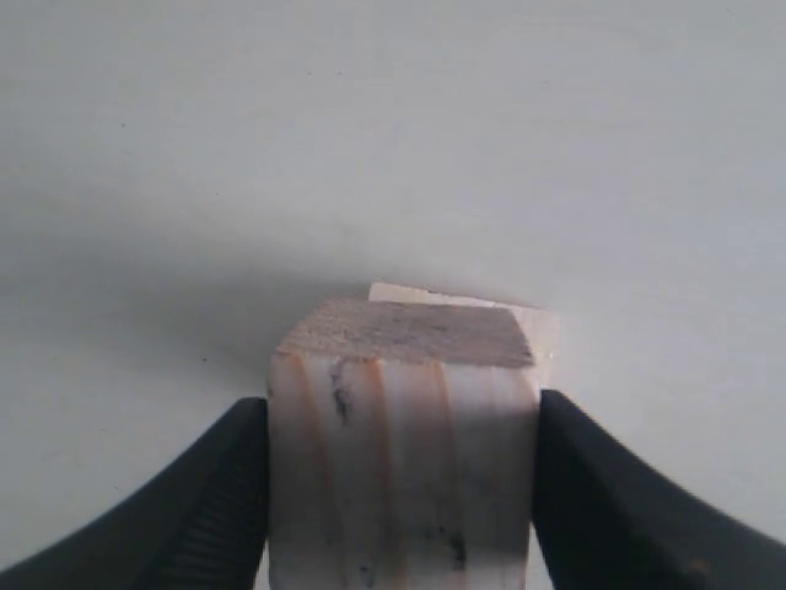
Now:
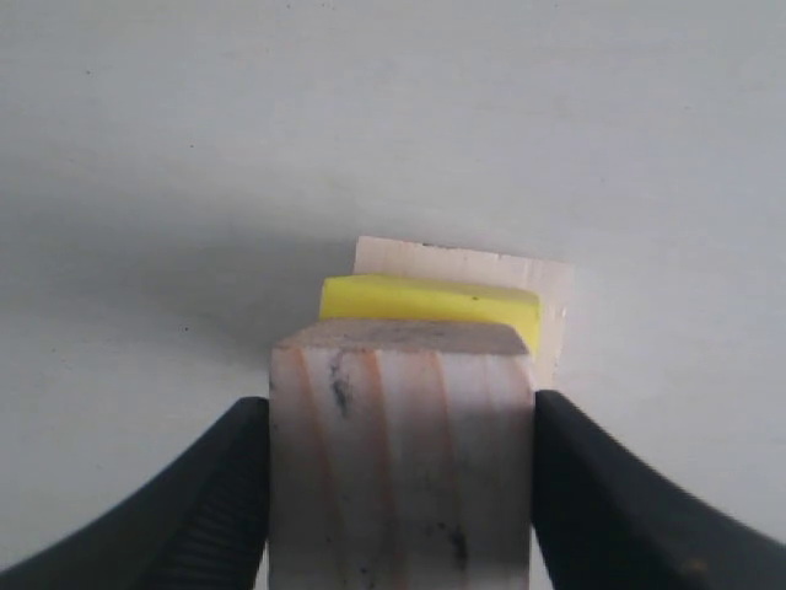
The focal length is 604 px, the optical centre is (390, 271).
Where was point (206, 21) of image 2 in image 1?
[235, 82]
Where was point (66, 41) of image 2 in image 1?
[105, 94]
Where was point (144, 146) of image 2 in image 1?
[172, 192]
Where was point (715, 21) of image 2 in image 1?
[688, 101]
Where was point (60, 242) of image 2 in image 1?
[89, 277]
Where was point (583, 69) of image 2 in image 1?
[572, 138]
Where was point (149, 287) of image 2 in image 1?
[170, 320]
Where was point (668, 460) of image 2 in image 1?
hidden
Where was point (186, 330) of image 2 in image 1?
[203, 361]
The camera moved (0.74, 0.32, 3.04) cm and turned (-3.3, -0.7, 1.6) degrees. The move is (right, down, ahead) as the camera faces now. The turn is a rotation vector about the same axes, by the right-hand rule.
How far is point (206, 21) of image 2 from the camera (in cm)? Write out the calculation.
Same point in image 1: (235, 82)
Lens distortion: small
Without the rotation = (235, 82) rotated by (3.3, 0.7, -1.6) degrees = (234, 48)
Disparity in x = 234 - 206 = 28 px
Pixels from centre = 234 - 390 = -156 px
Depth = (focal length · move right - pixels from centre · move ahead) / disparity = (604 · 0.74 - (-156) · 3.04) / 28 = (446.96 - (-474.24)) / 28 = 921.2 / 28 = 32.9 cm
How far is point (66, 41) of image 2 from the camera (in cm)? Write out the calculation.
Same point in image 1: (105, 94)
Lens distortion: small
Without the rotation = (105, 94) rotated by (3.3, 0.7, -1.6) degrees = (103, 65)
Disparity in x = 103 - 66 = 37 px
Pixels from centre = 103 - 390 = -287 px
Depth = (focal length · move right - pixels from centre · move ahead) / disparity = (604 · 0.74 - (-287) · 3.04) / 37 = (446.96 - (-872.48)) / 37 = 1319.44 / 37 = 35.7 cm
